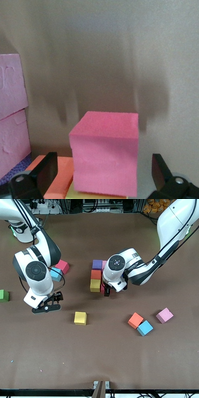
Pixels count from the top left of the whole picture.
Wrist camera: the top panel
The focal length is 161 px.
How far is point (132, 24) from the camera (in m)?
0.158
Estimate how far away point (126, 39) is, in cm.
16.2
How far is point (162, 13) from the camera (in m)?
0.152
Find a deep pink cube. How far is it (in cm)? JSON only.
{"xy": [105, 154], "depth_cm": 13.5}
